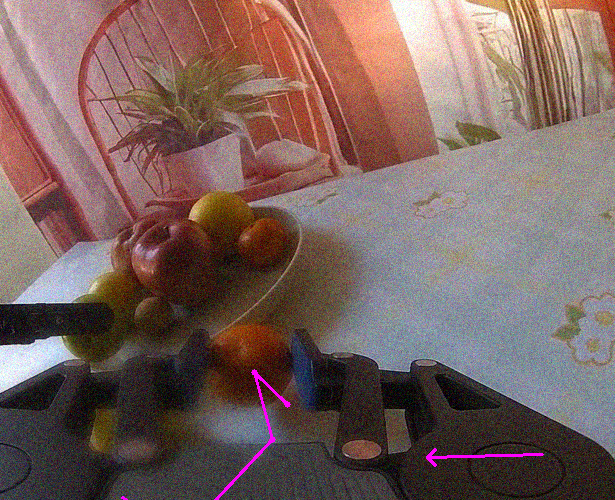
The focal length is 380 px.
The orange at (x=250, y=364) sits 5 inches from the camera.
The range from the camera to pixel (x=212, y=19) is 16 inches.
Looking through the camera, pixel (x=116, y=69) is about 19 inches away.
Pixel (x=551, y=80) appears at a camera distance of 15 inches.
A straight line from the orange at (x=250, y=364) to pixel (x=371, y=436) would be 3 inches long.
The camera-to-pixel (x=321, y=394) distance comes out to 4 inches.
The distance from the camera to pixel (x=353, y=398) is 3 inches.
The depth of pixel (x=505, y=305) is 7 inches.
